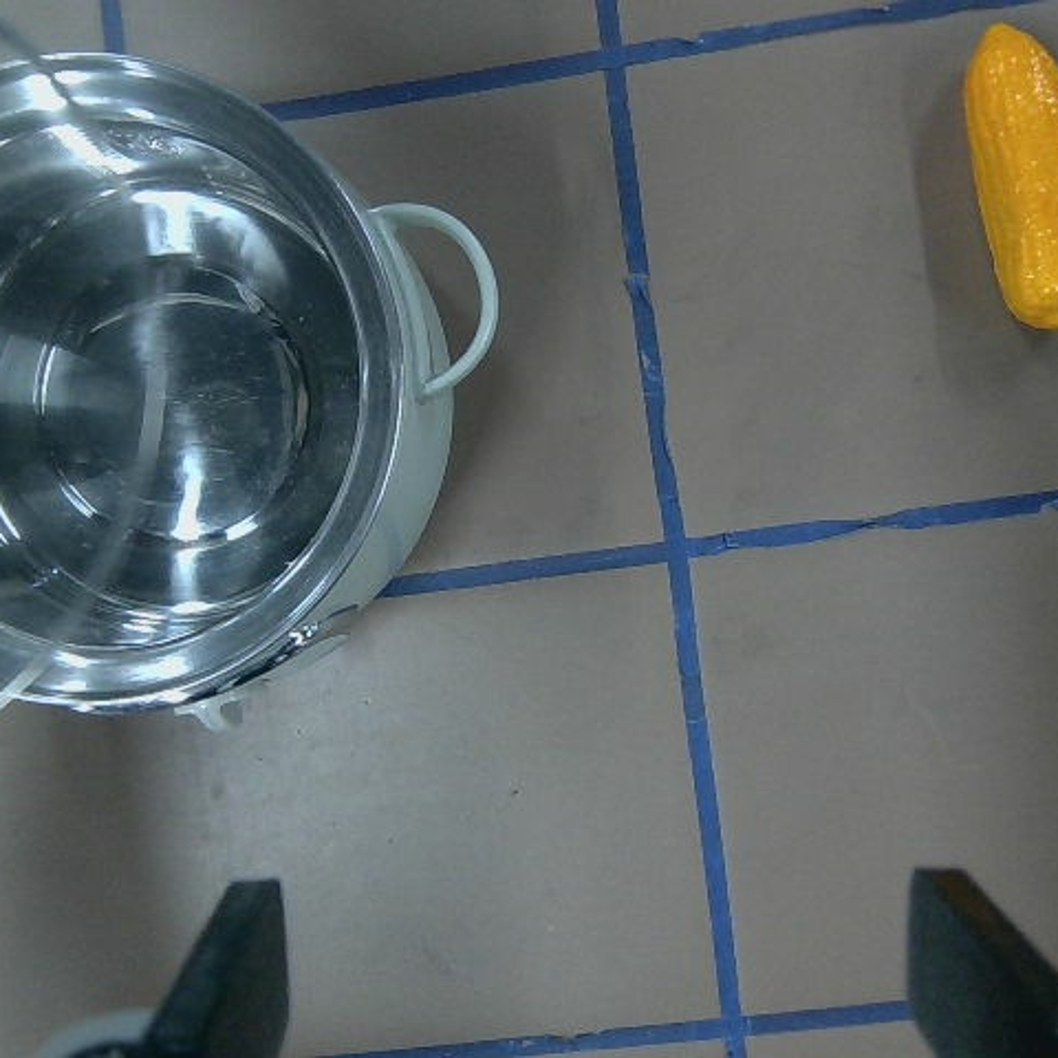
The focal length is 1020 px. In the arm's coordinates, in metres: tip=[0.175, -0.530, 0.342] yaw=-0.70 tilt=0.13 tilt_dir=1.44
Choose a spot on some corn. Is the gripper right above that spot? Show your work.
Corn: pixel (1041, 208)
Spot straight below the gripper: (593, 660)
Gap right in the picture ~ 0.197 m
Gap up in the picture ~ 0.200 m
Picture right, in the arm's axes = (cos(yaw), sin(yaw)) = (cos(-0.70), sin(-0.70)) = (0.765, -0.644)
Picture up, in the arm's axes = (-sin(yaw), cos(yaw)) = (0.644, 0.765)
Move = gap right * picture right + gap up * picture up = 0.197 * (0.765, -0.644) + 0.200 * (0.644, 0.765) = (0.280, 0.026) m
New position = tip + move = (0.175, -0.530) + (0.280, 0.026) = (0.455, -0.504) m
Distance to move = sqrt(0.280**2 + 0.026**2) = 0.281 m
Lined up (within 0.02 m)? 0.281 >= 0.02, so no
